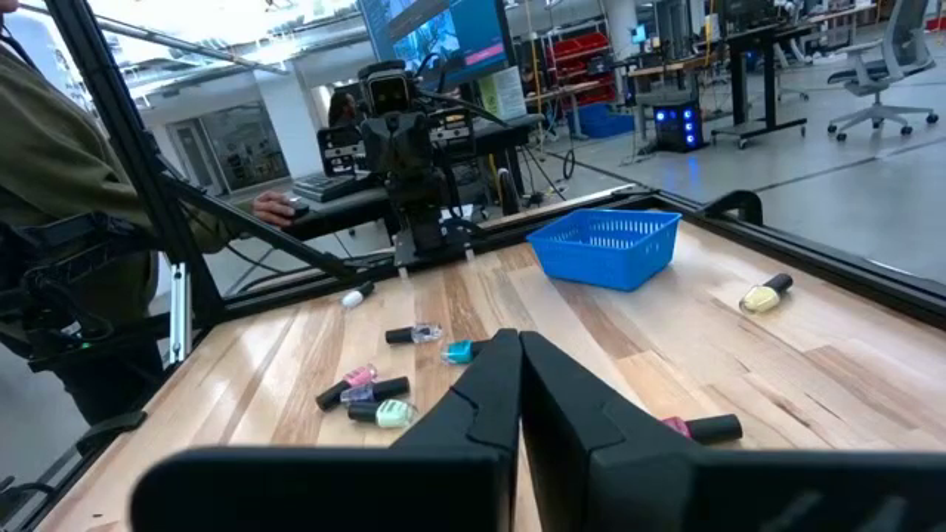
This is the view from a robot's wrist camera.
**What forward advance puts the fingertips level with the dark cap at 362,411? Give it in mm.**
246 millimetres

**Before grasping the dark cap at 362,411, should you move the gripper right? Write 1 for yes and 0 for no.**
0

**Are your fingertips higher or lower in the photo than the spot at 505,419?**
higher

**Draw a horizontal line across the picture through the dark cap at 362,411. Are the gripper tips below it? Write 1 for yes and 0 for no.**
0

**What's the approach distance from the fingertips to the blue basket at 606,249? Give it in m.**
0.382 metres

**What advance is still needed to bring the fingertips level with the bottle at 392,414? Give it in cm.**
23.4 centimetres

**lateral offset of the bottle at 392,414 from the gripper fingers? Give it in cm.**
left: 8.0 centimetres

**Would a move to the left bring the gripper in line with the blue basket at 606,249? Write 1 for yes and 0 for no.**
0

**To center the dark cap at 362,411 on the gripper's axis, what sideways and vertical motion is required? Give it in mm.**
left: 108 millimetres; down: 206 millimetres

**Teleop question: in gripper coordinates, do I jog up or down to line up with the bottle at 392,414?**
down

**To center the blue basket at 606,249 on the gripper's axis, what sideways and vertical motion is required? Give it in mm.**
right: 127 millimetres; down: 103 millimetres

